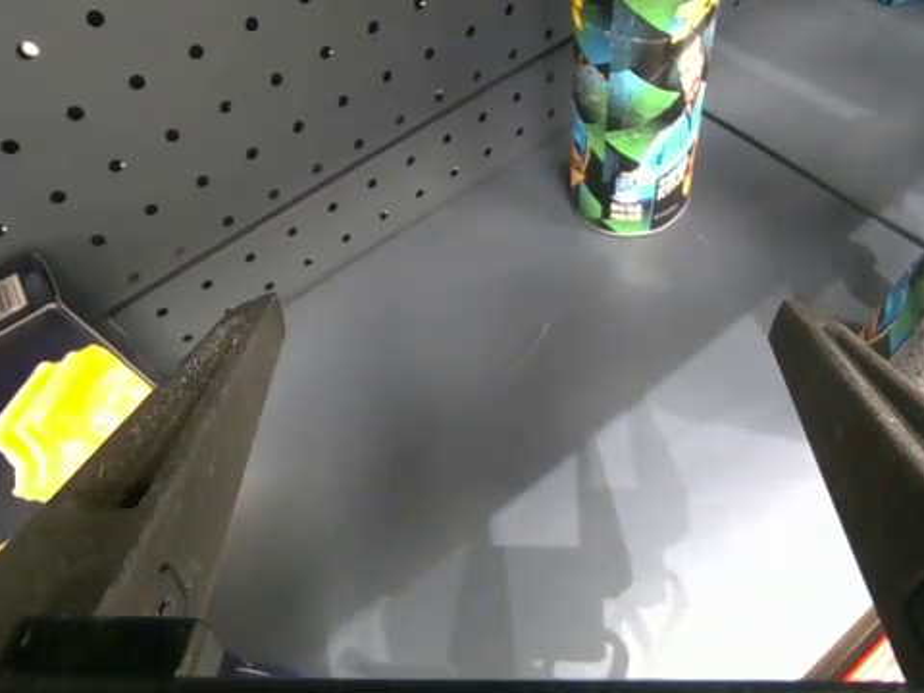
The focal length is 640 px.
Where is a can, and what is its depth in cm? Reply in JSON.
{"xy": [641, 37], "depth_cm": 25.1}
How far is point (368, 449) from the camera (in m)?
0.299
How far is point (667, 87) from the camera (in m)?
0.273
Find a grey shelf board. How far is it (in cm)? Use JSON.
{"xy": [536, 509], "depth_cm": 27.6}
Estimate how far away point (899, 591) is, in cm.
8.8
